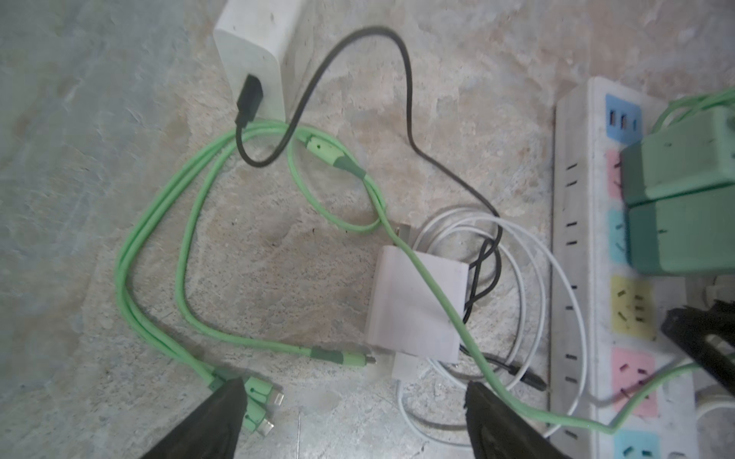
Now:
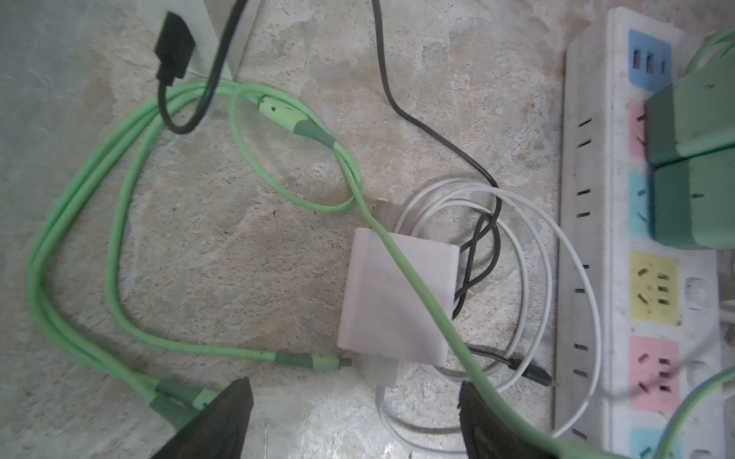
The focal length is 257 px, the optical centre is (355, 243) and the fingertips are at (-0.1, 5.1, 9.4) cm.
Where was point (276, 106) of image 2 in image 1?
[321, 145]
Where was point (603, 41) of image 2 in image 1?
[585, 102]
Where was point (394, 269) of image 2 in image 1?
[417, 278]
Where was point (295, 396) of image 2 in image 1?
[325, 388]
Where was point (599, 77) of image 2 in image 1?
[582, 131]
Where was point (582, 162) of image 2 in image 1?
[570, 199]
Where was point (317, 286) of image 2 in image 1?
[346, 294]
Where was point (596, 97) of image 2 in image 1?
[580, 146]
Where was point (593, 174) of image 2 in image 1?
[579, 209]
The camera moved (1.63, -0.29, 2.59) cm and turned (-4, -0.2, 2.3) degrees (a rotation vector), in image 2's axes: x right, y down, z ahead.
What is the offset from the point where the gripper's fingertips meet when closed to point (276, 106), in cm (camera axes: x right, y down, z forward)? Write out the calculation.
Match in image 1: (321, 145)
Lens distortion: small
Corrected for the turn = (321, 145) rotated by (4, 0.2, -2.3) degrees = (317, 125)
Shift in x = 317 - 276 = 41 px
Pixels from centre = 317 - 355 = -38 px
Depth = (focal length × move right - pixels from centre × move ahead) / shift = (257 × 1.63 - (-38) × 2.59) / 41 = (418.91 - (-98.42)) / 41 = 517.33 / 41 = 12.6 cm
Right of the camera ≈ -3.9 cm
Down from the camera ≈ -6.3 cm
Offset = (right, down, depth) - fingertips = (-3.9, -6.3, 12.6) - (-0.1, 5.1, 9.4) = (-3.8, -11.4, 3.2) cm
Between the fingers? no
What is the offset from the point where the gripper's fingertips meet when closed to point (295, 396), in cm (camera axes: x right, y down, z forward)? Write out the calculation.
Match in image 1: (325, 388)
Lens distortion: small
Corrected for the turn = (325, 388) rotated by (4, 0.2, -2.3) degrees = (332, 366)
Shift in x = 332 - 295 = 37 px
Pixels from centre = 332 - 355 = -23 px
Depth = (focal length × move right - pixels from centre × move ahead) / shift = (257 × 1.63 - (-23) × 2.59) / 37 = (418.91 - (-59.57)) / 37 = 478.48 / 37 = 12.9 cm
Right of the camera ≈ -3.0 cm
Down from the camera ≈ 7.1 cm
Offset = (right, down, depth) - fingertips = (-3.0, 7.1, 12.9) - (-0.1, 5.1, 9.4) = (-2.9, 2.0, 3.5) cm
Between the fingers? no
